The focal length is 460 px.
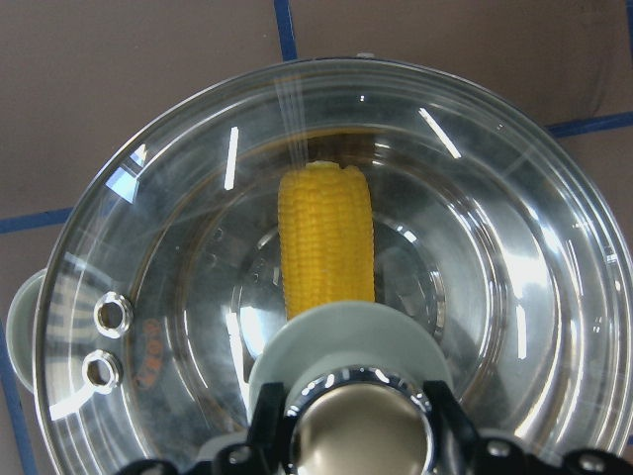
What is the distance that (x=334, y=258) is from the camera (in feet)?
0.761

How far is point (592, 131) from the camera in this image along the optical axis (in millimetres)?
321

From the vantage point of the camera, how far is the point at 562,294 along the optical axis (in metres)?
0.213

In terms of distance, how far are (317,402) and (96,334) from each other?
0.109 metres

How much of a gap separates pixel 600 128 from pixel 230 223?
26.6cm

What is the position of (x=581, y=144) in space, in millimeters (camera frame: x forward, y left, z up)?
(321, -182, 63)

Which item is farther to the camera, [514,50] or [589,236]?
[514,50]

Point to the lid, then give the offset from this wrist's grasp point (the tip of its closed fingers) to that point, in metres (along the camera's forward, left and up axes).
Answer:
[495, 248], offset (0.099, -0.087, 0.052)

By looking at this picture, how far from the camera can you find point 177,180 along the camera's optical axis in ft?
0.638

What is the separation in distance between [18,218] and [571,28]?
406 millimetres

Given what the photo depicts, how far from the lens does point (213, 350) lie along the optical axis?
268mm

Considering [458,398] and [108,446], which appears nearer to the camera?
[108,446]

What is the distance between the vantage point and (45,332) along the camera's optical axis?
173 millimetres

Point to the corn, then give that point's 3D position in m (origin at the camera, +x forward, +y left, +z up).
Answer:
(326, 238), at (0.231, -0.002, -0.002)

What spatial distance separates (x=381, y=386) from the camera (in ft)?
0.434

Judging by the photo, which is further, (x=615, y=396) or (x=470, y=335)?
(x=470, y=335)

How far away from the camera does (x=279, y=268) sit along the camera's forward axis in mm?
281

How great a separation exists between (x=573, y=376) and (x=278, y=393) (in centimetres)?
14.5

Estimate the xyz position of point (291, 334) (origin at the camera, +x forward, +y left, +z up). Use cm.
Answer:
(15.4, 1.1, -3.4)
